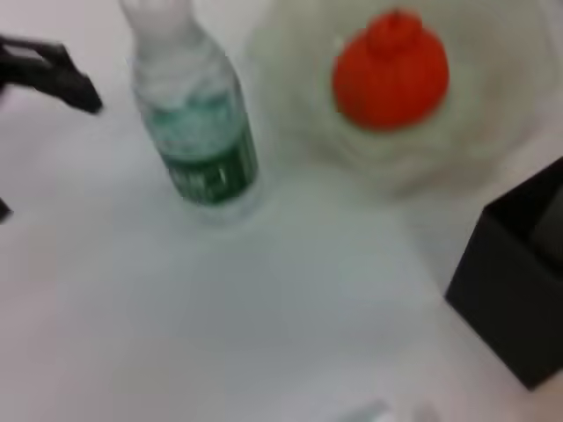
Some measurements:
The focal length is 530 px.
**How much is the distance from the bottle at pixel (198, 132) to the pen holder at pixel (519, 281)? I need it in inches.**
The distance is about 7 inches.

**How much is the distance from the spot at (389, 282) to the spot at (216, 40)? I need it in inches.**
The distance is about 12 inches.

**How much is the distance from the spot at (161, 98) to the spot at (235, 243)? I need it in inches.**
The distance is about 5 inches.

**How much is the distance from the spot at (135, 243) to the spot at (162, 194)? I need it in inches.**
The distance is about 2 inches.

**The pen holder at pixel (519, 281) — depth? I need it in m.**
I'd estimate 0.25 meters.

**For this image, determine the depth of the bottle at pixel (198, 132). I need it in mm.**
Close to 302 millimeters.

